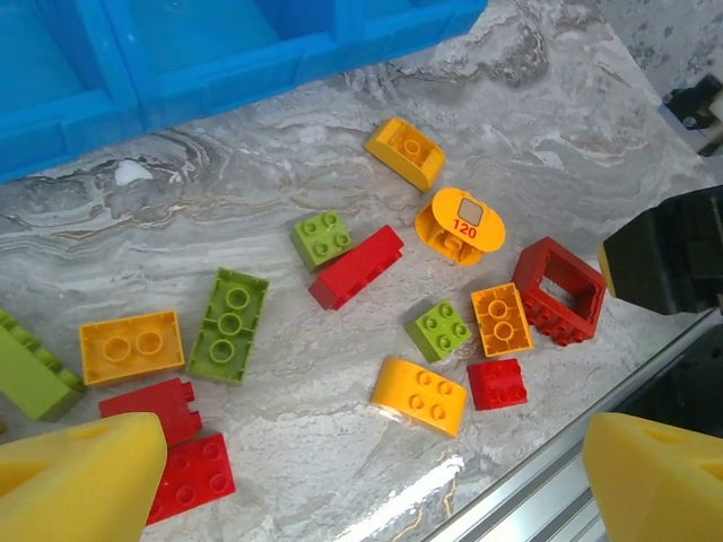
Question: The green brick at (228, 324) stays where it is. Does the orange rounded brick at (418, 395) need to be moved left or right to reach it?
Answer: left

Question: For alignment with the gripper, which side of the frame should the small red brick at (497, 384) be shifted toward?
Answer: left

